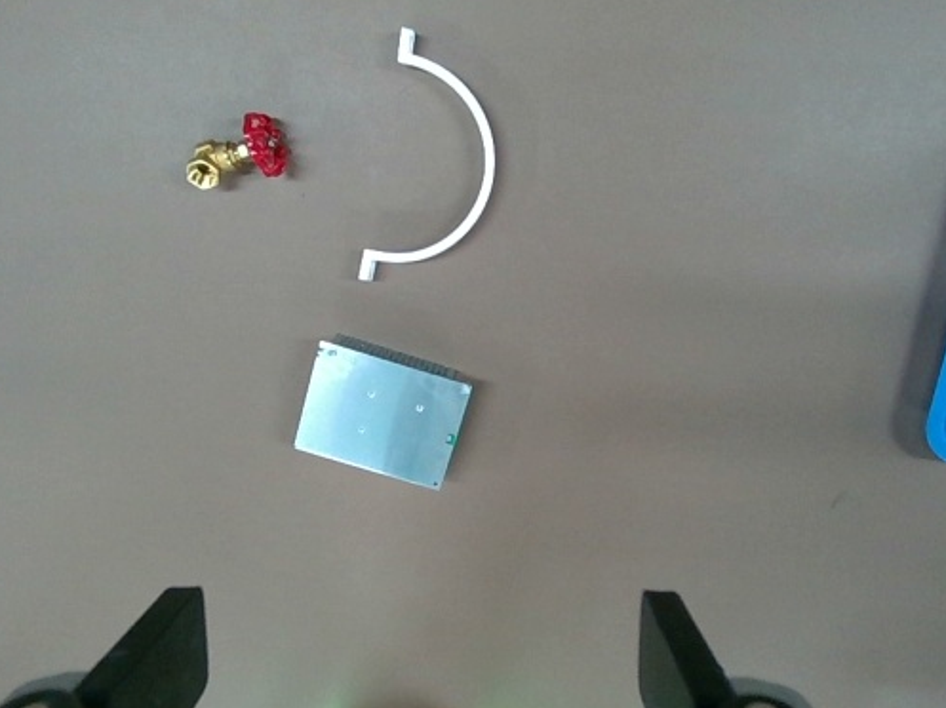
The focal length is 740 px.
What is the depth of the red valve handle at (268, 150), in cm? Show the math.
True size ≈ 4.9 cm
Edge pixels: (256, 112), (277, 175)
Size in the image = sqrt((277 - 256)^2 + (175 - 112)^2) = 66 px
Depth = focal length * true size / size in the image = 740 * 4.9 / 66 = 54.9 cm
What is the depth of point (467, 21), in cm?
57.4
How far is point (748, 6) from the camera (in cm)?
56.4
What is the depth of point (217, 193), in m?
0.614
